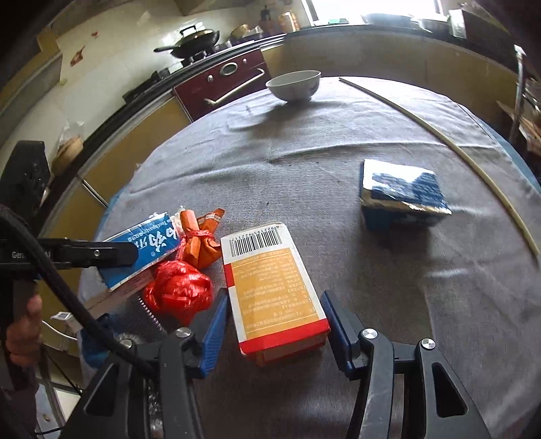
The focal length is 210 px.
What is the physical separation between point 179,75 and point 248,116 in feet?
1.450

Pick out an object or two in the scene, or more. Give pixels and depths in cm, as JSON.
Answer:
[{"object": "red-and-orange carton", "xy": [274, 290], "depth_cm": 10.5}, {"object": "red plastic bag", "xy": [178, 290], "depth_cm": 14.0}, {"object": "small blue box", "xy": [402, 192], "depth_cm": 12.6}]

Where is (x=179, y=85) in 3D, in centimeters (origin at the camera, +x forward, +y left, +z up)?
(53.2, 33.4, 54.0)

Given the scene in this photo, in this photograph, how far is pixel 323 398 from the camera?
0.107 metres

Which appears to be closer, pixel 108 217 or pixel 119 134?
pixel 108 217

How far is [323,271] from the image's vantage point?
0.162 meters

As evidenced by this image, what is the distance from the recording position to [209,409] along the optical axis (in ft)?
0.393

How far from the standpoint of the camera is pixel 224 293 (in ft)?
0.365

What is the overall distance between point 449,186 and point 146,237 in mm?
312

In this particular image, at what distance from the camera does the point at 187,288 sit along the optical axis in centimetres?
14.1

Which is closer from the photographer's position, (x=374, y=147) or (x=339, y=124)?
(x=374, y=147)

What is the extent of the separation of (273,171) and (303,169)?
39 millimetres

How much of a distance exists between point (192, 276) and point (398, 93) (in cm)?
49.0

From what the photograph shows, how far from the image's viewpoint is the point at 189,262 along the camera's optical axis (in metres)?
0.177

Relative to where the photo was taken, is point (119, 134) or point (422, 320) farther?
point (119, 134)

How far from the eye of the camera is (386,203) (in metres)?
0.129

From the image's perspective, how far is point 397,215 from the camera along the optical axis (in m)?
0.133

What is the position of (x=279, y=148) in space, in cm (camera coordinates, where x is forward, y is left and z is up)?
(27.8, -0.7, 12.7)
